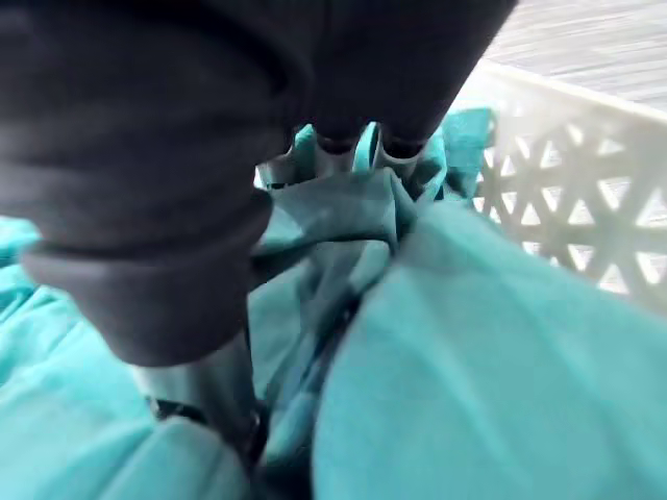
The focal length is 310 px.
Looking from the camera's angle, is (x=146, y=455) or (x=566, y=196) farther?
(x=566, y=196)

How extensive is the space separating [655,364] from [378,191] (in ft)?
0.280

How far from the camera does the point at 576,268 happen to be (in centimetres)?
11.4

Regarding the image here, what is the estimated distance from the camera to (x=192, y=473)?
6.7cm

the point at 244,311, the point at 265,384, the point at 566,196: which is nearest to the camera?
the point at 244,311

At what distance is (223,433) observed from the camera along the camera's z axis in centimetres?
7.4

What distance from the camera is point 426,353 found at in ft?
0.267

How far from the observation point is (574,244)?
0.113 meters

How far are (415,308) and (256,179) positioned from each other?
0.076m

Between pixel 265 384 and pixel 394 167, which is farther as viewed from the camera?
pixel 394 167

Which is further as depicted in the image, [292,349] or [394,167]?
[394,167]

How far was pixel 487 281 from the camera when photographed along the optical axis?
94 mm

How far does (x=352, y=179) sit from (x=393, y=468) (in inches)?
3.19

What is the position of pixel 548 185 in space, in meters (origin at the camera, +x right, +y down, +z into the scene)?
(0.083, -0.028, 0.115)

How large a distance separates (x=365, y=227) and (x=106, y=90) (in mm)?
77

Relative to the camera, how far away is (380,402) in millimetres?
74

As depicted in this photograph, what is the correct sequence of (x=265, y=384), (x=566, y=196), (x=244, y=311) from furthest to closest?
1. (x=566, y=196)
2. (x=265, y=384)
3. (x=244, y=311)

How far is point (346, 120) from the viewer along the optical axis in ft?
0.267

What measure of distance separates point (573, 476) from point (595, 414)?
0.052 feet

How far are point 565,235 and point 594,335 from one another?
0.047 meters

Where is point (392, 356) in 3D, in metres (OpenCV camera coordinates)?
(0.017, 0.024, 0.081)

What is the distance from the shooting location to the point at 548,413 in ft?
0.234

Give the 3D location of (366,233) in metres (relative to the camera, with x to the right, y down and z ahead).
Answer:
(0.014, -0.009, 0.104)
